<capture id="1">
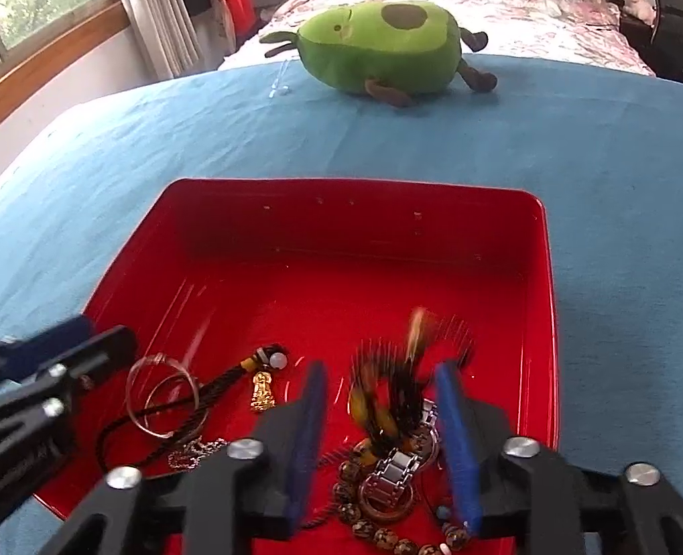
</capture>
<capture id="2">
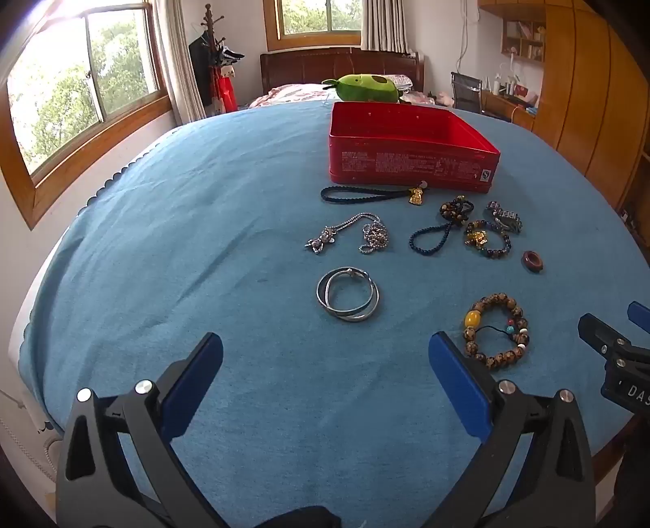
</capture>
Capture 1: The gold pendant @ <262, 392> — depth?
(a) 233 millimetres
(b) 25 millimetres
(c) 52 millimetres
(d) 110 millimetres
(a) 233 millimetres

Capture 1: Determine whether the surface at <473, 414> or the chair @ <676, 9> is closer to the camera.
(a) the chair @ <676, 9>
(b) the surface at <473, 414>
(b) the surface at <473, 414>

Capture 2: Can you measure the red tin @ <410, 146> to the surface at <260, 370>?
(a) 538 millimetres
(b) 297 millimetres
(b) 297 millimetres

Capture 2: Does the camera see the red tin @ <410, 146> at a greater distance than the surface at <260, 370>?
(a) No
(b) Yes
(b) Yes

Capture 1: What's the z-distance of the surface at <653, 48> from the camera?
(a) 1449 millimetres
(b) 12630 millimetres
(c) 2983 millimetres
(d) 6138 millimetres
(a) 1449 millimetres

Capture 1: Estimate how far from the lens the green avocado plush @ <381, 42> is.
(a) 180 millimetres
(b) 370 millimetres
(b) 370 millimetres

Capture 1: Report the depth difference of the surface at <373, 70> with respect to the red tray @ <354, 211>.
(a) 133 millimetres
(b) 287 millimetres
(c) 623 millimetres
(a) 133 millimetres

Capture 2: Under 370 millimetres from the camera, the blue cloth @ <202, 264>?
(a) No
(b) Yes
(b) Yes

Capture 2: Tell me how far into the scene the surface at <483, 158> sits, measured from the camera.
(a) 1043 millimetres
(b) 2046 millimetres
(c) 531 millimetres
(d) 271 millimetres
(d) 271 millimetres

